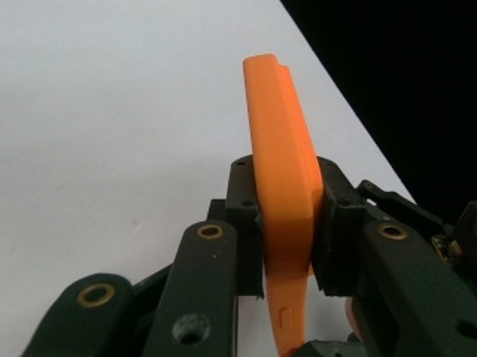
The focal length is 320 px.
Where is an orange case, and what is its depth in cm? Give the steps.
Location: (288, 174)
Edge pixels: (260, 206), (321, 200)
Size in the image = √((321 - 260)² + (206 - 200)²) = 61 px
Real size ≈ 1.6 cm
Distance from the camera = focal length · real size / size in the image = 320 · 1.6 / 61 = 8.4 cm
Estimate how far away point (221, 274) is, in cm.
6.1
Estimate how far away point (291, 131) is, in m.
0.094
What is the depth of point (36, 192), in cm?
18.4
